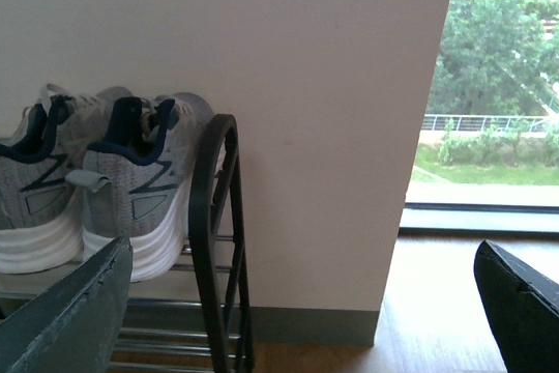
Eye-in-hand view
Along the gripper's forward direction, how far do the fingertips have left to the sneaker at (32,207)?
17.7 cm

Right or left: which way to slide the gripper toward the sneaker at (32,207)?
left

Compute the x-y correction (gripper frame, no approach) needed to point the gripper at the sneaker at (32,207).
left 19.1 cm, then down 12.1 cm

